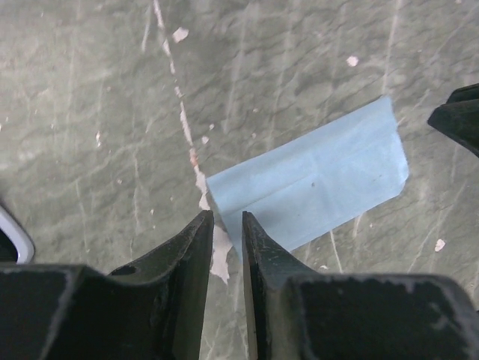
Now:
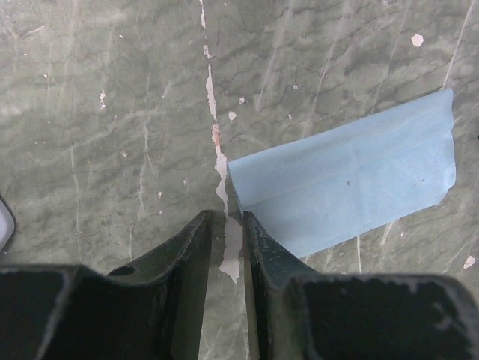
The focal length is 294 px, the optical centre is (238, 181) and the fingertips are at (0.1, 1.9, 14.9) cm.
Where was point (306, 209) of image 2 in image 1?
[279, 211]
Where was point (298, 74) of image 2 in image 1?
[255, 100]
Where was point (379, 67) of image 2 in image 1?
[323, 86]
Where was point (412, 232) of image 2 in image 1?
[380, 222]
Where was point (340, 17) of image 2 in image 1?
[284, 51]
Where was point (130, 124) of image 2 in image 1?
[122, 156]
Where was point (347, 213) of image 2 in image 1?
[317, 211]
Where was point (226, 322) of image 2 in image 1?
[223, 321]
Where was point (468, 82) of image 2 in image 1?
[403, 89]
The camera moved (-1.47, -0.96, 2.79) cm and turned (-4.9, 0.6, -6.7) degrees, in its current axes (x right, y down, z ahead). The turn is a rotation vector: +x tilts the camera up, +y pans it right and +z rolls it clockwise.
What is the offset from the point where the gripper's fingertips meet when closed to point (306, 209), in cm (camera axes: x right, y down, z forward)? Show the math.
Match in image 1: (279, 211)
Lens distortion: small
Without the rotation = (279, 211) rotated by (4.9, -0.6, 6.7) degrees = (273, 190)
Disparity in x = 273 - 306 = -33 px
Pixels from centre = 273 - 238 = 35 px
Depth = (focal length * move right - pixels from centre * move ahead) / disparity = (294 * (-1.47) - 35 * 2.79) / (-33) = (-432.18 - 97.65) / (-33) = -529.83 / (-33) = 16.1 cm
Right of the camera = (x - centre x) * depth / focal length = (306 - 238) * 16.1 / 294 = 3.7 cm
Down from the camera = (y - centre y) * depth / focal length = (209 - 181) * 16.1 / 294 = 1.5 cm
From the fingertips = (right, down, depth) - fingertips = (3.7, 1.5, 16.1) - (0.1, 1.9, 14.9) = (3.6, -0.4, 1.2) cm
Would closing now pinch that exact spot? maybe
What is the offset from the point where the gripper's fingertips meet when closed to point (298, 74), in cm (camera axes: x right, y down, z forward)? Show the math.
Match in image 1: (255, 100)
Lens distortion: small
Without the rotation = (255, 100) rotated by (4.9, -0.6, 6.7) degrees = (263, 75)
Disparity in x = 263 - 298 = -35 px
Pixels from centre = 263 - 238 = 25 px
Depth = (focal length * move right - pixels from centre * move ahead) / disparity = (294 * (-1.47) - 25 * 2.79) / (-35) = (-432.18 - 69.75) / (-35) = -501.93 / (-35) = 14.3 cm
Right of the camera = (x - centre x) * depth / focal length = (298 - 238) * 14.3 / 294 = 2.9 cm
Down from the camera = (y - centre y) * depth / focal length = (74 - 181) * 14.3 / 294 = -5.2 cm
From the fingertips = (right, down, depth) - fingertips = (2.9, -5.2, 14.3) - (0.1, 1.9, 14.9) = (2.8, -7.1, -0.6) cm
Would closing now pinch that exact spot? no
